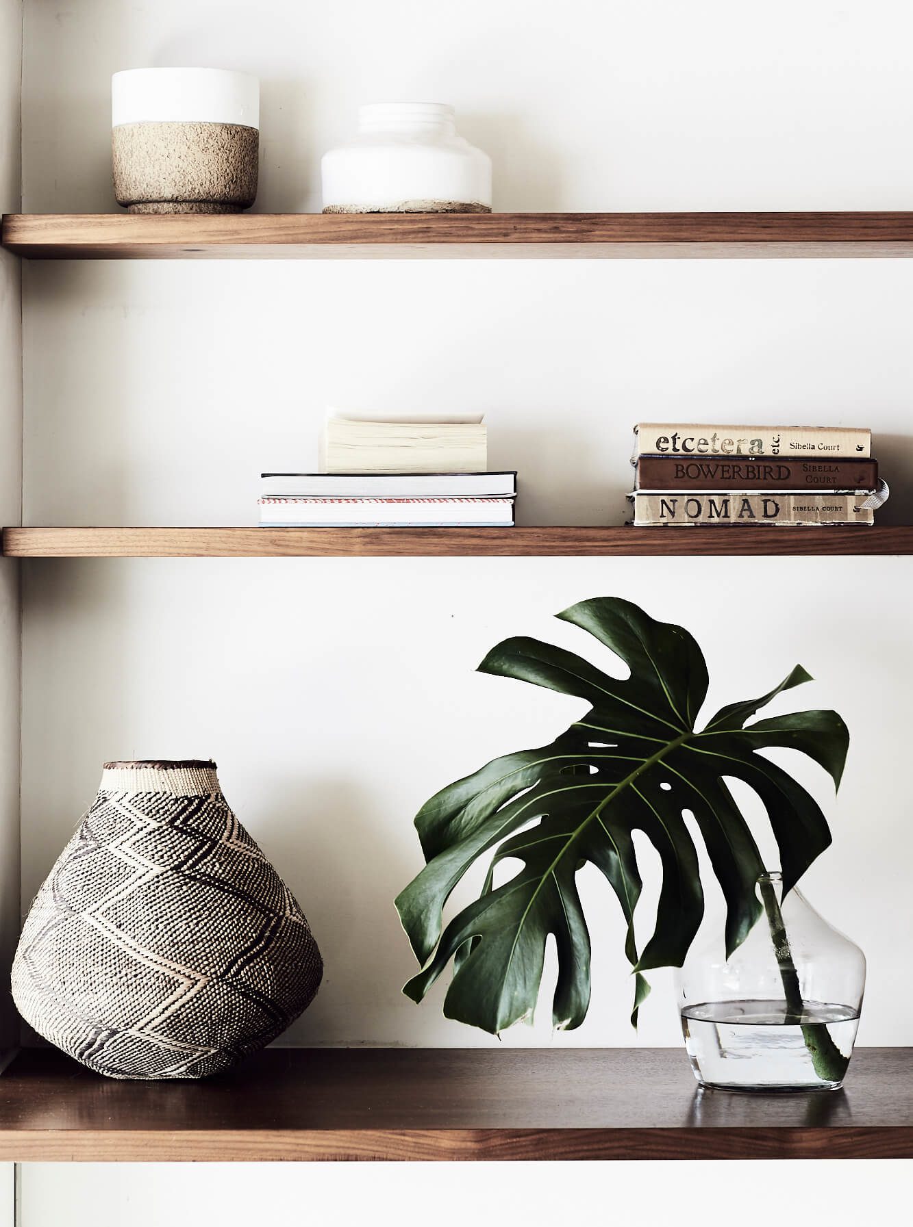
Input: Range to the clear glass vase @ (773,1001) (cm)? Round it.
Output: 193 cm.
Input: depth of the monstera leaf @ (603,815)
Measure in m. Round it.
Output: 1.84 m.
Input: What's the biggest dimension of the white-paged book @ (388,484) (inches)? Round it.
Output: 10 in.
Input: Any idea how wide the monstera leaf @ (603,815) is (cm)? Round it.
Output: 48 cm.
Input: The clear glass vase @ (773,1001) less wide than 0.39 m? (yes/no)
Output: Yes.
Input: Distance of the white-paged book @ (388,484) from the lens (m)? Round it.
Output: 2.02 m.
